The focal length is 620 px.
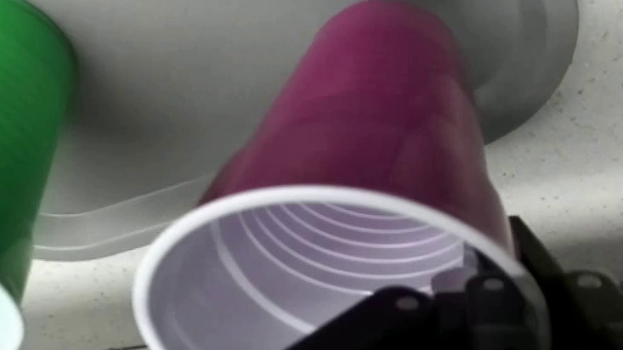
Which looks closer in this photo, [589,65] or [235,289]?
[235,289]

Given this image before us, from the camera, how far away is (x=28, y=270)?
204 mm

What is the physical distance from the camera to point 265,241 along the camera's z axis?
0.19m

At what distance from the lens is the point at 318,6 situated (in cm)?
24.6

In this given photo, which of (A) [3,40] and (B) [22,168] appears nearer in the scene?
(B) [22,168]

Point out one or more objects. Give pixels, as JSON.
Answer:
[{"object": "tapered magenta plastic cup", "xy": [373, 104]}]

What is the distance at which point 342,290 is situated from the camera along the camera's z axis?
19.8 cm

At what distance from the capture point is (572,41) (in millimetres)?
235

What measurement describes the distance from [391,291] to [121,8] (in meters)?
0.18

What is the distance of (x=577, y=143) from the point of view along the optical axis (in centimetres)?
29.7

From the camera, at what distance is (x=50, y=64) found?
245 mm

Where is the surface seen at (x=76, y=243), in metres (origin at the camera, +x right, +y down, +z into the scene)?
(-0.119, 0.035, 0.335)

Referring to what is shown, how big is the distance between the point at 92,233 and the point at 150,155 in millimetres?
61

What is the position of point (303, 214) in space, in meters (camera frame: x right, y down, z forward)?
(-0.002, 0.013, 0.204)

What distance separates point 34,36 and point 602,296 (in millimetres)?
215

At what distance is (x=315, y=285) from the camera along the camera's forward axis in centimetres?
19.6

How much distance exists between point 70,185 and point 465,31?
0.20 m

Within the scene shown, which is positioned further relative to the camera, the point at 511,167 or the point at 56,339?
the point at 56,339
